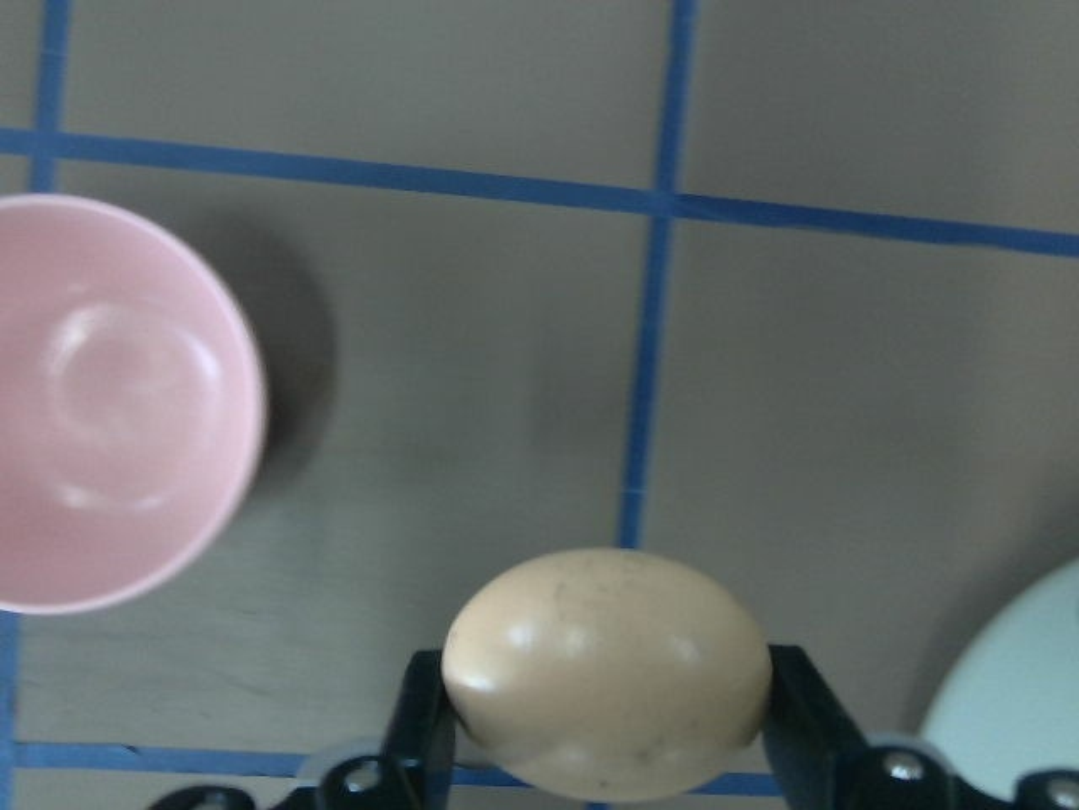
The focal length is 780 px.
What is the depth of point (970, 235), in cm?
32.3
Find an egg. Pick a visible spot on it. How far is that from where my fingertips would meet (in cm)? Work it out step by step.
Where the fingertips would meet: pixel (604, 688), depth ≈ 16.0 cm
Egg: pixel (609, 670), depth ≈ 11.5 cm
Ahead = object depth − fingertip depth = 11.5 − 16.0 = -4.5 cm
Right of the fingertips ≈ -0.3 cm
Down from the fingertips ≈ -1.9 cm
Total distance = √(ahead² + right² + down²) = √((-4.5)² + (-0.3)² + (-1.9)²) = 4.9 cm
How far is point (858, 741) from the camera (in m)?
0.118
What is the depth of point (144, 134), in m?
0.296
